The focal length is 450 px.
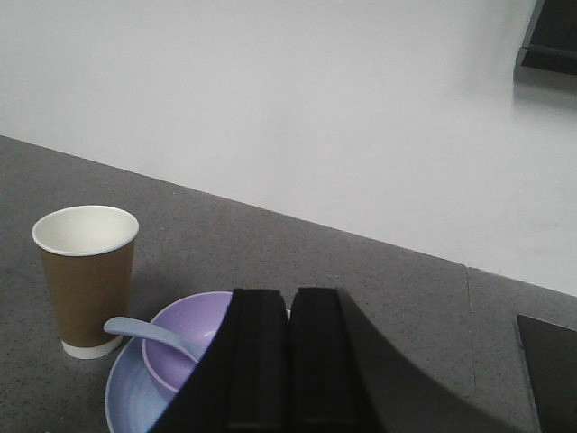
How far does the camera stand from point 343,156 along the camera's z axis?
2.302 ft

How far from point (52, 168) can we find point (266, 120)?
16.08 inches

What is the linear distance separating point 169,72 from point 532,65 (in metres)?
0.536

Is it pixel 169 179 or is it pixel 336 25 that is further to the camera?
pixel 169 179

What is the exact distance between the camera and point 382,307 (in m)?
0.570

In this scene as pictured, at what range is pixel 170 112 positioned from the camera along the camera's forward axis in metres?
0.776

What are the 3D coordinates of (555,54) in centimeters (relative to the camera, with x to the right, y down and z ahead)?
(30.4, -16.8, 50.8)

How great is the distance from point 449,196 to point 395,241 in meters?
0.113

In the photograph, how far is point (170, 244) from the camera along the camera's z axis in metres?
0.641

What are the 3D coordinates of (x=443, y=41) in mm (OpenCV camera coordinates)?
(209, -218, 604)

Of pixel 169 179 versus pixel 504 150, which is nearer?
pixel 504 150

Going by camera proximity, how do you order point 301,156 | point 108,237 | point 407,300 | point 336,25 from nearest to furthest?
point 108,237, point 407,300, point 336,25, point 301,156

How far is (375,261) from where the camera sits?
0.671 meters

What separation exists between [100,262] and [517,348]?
474mm

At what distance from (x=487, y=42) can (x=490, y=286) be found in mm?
339

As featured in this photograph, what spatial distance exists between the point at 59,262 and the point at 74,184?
0.431 metres

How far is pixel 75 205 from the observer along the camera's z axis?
70.4cm

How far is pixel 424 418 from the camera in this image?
6.6 cm

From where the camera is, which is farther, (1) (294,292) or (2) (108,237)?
(1) (294,292)

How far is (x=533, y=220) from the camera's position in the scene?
2.108 feet

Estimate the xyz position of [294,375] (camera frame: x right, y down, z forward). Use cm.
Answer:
(0.1, 3.2, 8.2)

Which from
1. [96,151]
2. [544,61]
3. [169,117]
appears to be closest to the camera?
[544,61]

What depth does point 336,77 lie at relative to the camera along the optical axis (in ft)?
2.181
